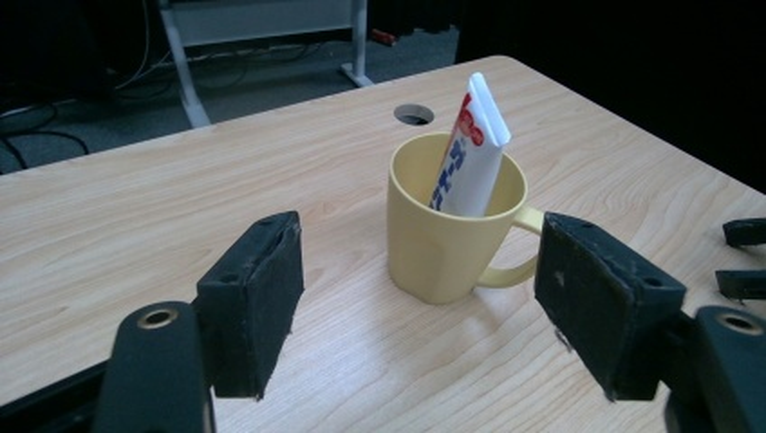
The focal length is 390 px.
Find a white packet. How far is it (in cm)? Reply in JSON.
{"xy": [479, 139], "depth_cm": 18.9}
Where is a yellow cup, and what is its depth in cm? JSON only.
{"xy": [443, 244], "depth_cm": 23.6}
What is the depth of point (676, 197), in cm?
41.1
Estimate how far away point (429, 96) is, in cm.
51.5
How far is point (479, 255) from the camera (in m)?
0.248
